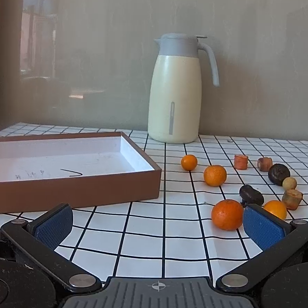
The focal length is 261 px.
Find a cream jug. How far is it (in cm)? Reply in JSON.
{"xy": [175, 89], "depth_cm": 61.3}
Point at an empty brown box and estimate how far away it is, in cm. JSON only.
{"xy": [48, 167], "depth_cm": 44.9}
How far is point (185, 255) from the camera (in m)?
0.264
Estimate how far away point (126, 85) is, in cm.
75.1
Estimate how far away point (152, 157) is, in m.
0.558
